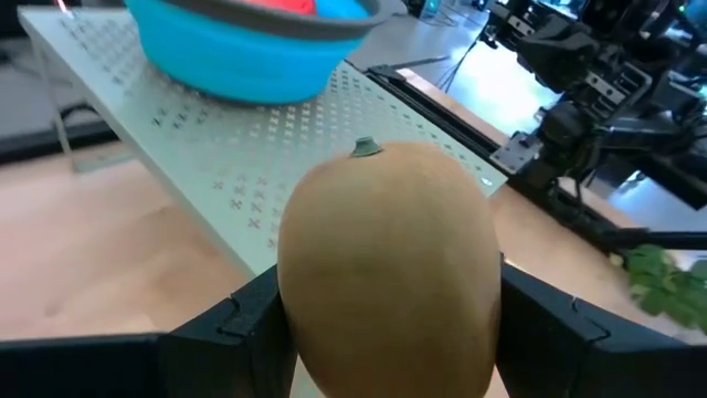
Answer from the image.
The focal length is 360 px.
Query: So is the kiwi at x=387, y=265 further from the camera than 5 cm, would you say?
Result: Yes.
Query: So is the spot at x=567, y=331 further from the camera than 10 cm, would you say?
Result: No.
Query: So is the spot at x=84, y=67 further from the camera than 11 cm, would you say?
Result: Yes.
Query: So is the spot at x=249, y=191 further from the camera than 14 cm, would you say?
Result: Yes.
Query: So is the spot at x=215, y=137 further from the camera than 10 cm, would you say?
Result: Yes.
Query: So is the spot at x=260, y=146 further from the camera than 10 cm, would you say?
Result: Yes.
